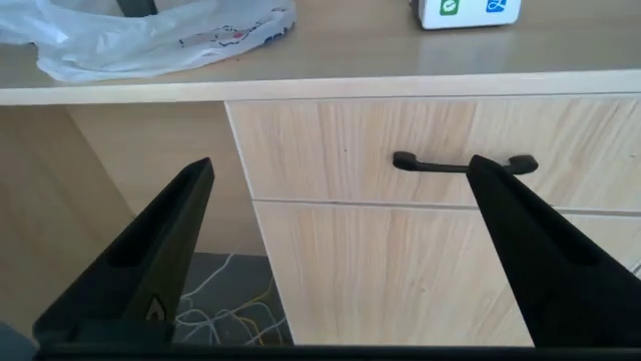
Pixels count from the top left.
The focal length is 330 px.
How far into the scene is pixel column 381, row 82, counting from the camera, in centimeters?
Looks like 28.2 cm.
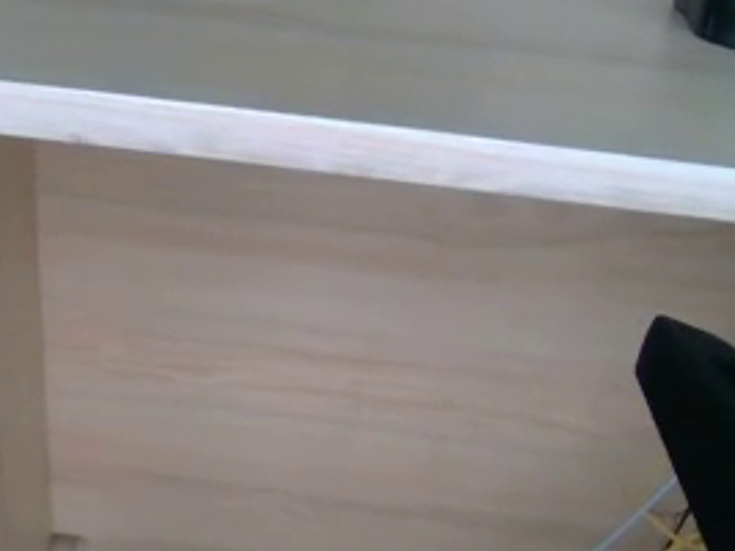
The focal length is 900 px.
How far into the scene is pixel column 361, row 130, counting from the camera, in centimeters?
Looks like 23.4 cm.
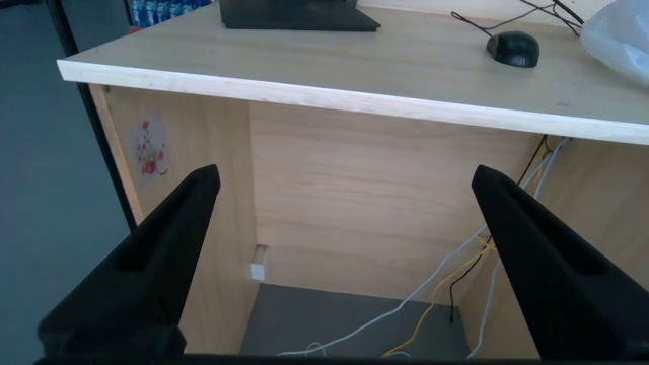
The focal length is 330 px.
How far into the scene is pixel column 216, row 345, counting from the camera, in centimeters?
Looks like 80.0 cm.
